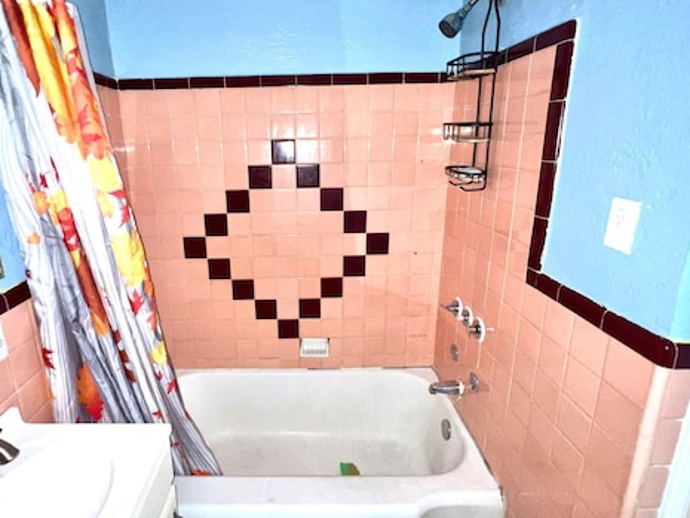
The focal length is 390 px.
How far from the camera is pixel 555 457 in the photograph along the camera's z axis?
1137mm

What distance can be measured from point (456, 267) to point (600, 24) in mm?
994

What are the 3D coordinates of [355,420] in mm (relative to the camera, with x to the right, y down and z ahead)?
(35, 799, 2012)

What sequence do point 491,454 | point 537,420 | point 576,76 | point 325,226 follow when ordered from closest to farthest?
point 576,76 → point 537,420 → point 491,454 → point 325,226

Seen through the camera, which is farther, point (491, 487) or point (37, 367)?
point (491, 487)

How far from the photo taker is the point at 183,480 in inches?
50.0

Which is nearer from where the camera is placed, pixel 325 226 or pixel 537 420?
pixel 537 420

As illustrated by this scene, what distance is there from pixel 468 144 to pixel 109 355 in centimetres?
147

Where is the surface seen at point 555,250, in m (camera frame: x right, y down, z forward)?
(0.54, -0.03, 1.11)

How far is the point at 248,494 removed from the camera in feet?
4.05

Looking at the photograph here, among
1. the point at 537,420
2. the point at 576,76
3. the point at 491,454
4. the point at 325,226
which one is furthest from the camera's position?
the point at 325,226

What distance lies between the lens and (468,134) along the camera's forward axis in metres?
1.58

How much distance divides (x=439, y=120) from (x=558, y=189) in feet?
2.60

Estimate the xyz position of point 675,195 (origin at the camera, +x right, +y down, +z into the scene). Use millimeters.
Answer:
(587, -118, 787)

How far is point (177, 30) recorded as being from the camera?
1.53 meters

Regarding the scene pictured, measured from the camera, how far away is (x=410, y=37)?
1661 millimetres

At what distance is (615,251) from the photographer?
0.92m

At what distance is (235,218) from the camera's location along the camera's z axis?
5.77ft

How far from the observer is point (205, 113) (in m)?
1.62

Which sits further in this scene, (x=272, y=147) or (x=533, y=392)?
(x=272, y=147)

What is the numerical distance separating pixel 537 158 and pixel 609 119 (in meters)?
0.25

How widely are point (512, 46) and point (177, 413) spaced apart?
1.58 metres

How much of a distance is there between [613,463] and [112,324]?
129 centimetres
